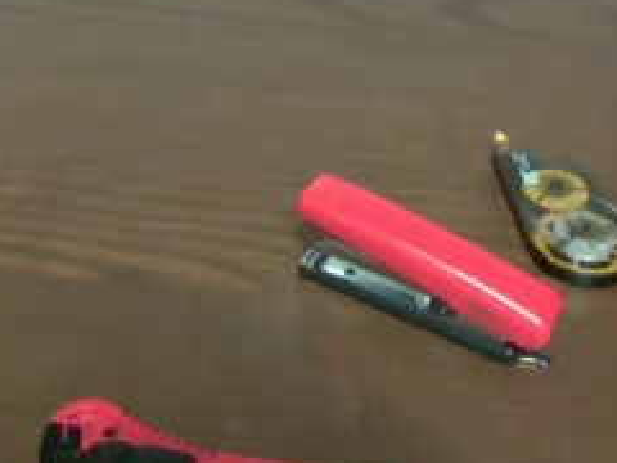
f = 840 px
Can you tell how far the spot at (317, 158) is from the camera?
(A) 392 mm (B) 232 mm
(A) 392 mm
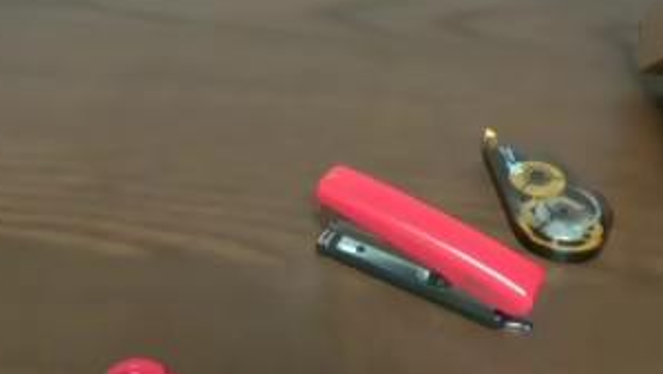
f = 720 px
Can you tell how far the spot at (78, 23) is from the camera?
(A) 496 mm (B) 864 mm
(A) 496 mm
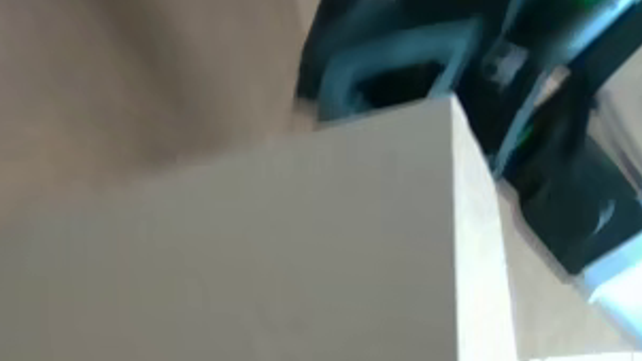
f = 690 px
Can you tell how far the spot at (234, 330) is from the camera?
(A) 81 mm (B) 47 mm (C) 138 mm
(C) 138 mm
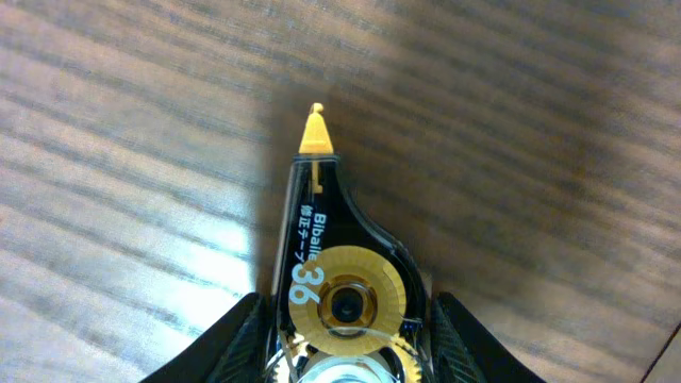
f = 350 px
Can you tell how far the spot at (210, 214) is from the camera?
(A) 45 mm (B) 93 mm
(B) 93 mm
